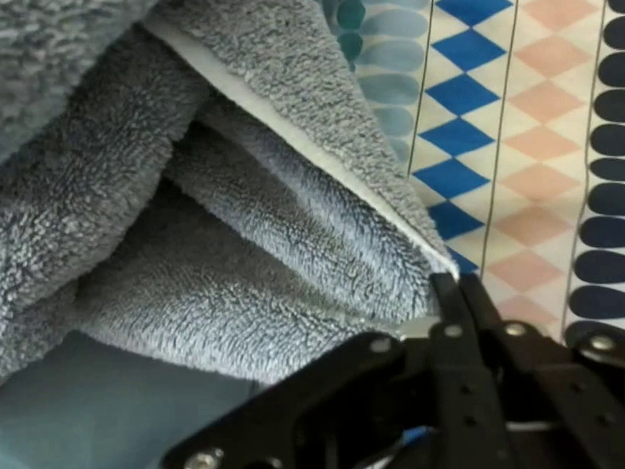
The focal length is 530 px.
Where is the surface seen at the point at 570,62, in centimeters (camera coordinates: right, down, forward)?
(13.9, -9.2, 27.2)

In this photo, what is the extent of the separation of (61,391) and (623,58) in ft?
1.12

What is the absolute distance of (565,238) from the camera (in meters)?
0.27

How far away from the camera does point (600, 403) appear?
3.48 inches

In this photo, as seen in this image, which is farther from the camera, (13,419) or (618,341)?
(13,419)

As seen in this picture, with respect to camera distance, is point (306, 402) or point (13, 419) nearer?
point (306, 402)

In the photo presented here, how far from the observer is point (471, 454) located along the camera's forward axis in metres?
0.08

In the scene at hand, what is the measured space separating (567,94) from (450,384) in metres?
0.23

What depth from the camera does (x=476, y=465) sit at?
2.90 inches

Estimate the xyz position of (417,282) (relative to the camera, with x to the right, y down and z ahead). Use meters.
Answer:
(0.035, 0.016, 0.175)

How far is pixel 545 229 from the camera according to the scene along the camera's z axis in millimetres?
270

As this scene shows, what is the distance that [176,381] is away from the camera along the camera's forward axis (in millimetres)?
293

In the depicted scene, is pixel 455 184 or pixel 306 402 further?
pixel 455 184

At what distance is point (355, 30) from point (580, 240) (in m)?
0.17

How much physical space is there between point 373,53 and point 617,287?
0.18 metres

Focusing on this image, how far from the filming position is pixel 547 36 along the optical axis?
276 mm

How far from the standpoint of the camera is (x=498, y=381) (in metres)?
0.12
